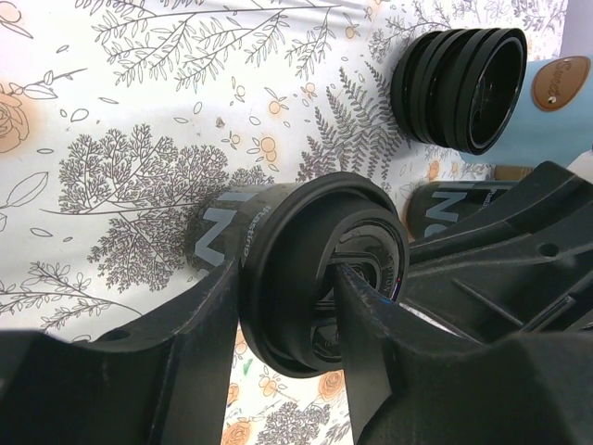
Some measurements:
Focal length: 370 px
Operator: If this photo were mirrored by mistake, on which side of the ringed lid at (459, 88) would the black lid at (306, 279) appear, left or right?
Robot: right
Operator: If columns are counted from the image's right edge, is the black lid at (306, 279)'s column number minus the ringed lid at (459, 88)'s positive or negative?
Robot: positive
